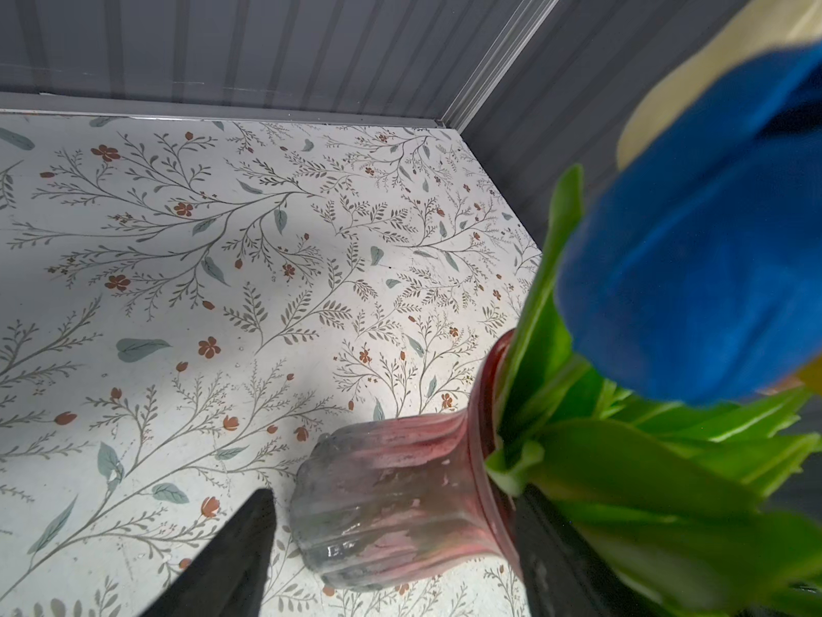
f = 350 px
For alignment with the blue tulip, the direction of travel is right.
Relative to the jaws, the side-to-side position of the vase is 0.3 centimetres right.
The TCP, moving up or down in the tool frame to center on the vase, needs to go 7.0 centimetres down.
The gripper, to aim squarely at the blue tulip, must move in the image up.
